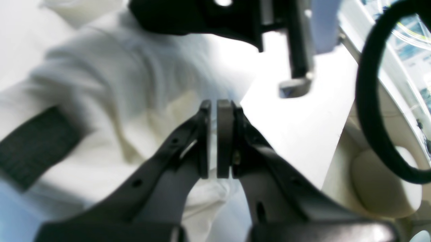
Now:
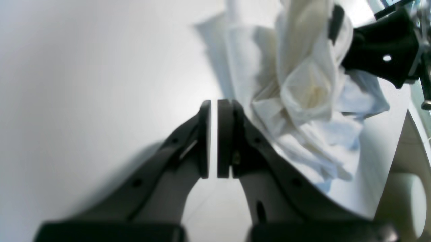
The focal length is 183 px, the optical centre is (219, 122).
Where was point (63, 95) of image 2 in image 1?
out of view
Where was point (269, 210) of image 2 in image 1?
on the gripper
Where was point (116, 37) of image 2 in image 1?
out of view
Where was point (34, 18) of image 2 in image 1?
out of view
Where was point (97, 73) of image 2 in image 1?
out of view
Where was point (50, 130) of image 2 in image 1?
out of view
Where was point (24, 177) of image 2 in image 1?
out of view
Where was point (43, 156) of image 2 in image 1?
out of view
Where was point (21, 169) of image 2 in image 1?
out of view
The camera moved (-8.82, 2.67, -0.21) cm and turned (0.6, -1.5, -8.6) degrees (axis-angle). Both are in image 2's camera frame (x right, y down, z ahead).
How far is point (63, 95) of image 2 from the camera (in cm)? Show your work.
In image 1: out of view, so can't triangulate
Depth ~ 11.5 cm
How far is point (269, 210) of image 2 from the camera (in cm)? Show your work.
In image 1: it moves with the camera, so can't triangulate
Depth ~ 6.8 cm
